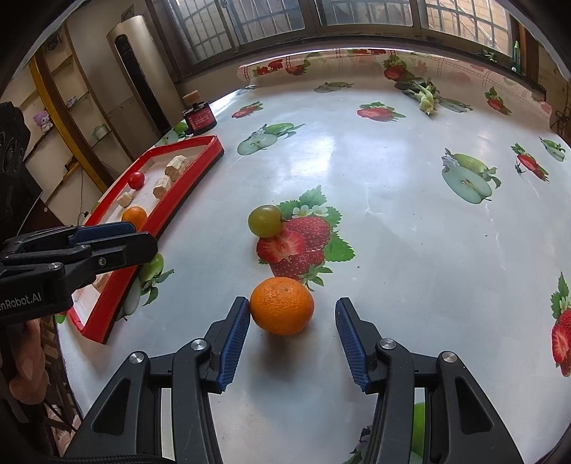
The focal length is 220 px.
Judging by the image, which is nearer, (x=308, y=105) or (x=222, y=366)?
(x=222, y=366)

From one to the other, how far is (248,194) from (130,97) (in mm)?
2227

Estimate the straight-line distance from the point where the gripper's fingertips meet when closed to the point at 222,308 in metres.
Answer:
0.055

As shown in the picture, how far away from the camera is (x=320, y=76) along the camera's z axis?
43.2 cm

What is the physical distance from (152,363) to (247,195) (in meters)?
0.179

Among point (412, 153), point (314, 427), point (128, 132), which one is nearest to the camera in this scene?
point (314, 427)

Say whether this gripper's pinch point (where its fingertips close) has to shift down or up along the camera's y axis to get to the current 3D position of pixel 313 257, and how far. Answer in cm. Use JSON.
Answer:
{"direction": "up", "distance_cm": 2.8}

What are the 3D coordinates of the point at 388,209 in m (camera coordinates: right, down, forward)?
(0.079, -0.030, 0.166)

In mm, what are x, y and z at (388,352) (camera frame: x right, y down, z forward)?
(37, 40, 70)

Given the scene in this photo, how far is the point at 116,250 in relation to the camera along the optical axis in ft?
0.308

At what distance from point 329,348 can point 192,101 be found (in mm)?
452

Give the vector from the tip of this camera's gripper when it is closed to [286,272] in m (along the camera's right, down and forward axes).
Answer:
(-0.004, -0.018, 0.025)

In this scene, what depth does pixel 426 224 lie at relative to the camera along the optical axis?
14.9 centimetres

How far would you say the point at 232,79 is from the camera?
1293 millimetres

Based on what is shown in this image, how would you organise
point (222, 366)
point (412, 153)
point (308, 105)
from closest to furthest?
point (222, 366) < point (412, 153) < point (308, 105)

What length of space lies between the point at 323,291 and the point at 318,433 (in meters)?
0.091

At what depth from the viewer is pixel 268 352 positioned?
0.124 metres

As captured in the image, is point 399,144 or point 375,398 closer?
point 375,398

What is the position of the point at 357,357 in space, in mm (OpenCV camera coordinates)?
(27, 45, 77)

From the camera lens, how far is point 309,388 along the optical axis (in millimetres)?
106

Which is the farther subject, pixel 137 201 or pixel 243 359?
pixel 137 201

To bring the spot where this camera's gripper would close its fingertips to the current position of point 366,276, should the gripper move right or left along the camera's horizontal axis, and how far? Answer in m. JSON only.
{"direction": "right", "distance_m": 0.049}

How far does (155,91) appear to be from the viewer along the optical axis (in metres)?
1.223

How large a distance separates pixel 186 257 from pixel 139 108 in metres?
2.222

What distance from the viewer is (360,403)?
95 millimetres

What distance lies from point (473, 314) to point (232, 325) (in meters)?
0.146

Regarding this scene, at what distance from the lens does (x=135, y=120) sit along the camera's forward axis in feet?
4.727
